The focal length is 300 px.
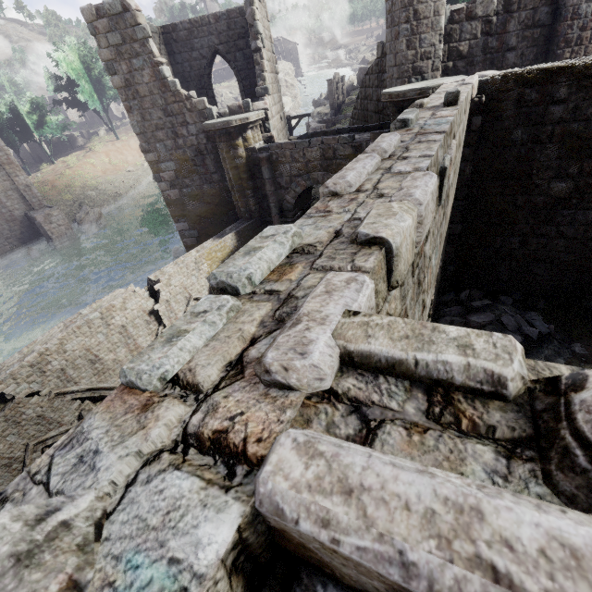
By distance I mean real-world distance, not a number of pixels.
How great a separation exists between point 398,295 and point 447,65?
1162 centimetres

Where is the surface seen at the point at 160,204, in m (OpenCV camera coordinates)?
(-15.49, -10.42, 33.84)

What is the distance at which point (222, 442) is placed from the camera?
84 cm

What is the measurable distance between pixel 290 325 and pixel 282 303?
0.30 meters

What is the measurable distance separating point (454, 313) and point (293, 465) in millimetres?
9860

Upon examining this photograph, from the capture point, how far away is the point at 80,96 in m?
39.3

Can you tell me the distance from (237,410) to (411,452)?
51 cm

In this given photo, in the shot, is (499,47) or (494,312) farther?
(499,47)

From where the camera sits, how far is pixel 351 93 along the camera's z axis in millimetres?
47219

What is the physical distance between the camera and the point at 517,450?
27.1 inches

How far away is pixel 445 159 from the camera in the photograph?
338cm

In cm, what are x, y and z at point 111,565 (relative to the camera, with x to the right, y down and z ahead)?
(-40, 59, 65)

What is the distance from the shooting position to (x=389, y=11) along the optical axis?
9234 mm

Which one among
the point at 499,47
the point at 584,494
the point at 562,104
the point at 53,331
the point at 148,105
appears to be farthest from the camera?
the point at 148,105

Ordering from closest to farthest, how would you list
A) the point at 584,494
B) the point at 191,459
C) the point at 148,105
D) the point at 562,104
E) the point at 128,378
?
1. the point at 584,494
2. the point at 191,459
3. the point at 128,378
4. the point at 562,104
5. the point at 148,105

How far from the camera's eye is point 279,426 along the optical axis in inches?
33.3

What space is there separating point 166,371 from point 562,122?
9.92 metres

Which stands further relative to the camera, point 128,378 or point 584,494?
point 128,378

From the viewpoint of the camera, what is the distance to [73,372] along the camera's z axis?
350 inches

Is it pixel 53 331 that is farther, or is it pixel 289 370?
pixel 53 331

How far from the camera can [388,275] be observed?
170 centimetres

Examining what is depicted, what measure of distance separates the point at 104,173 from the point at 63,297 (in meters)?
25.7

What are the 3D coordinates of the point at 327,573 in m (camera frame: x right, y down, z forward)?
(0.08, 0.71, 0.76)
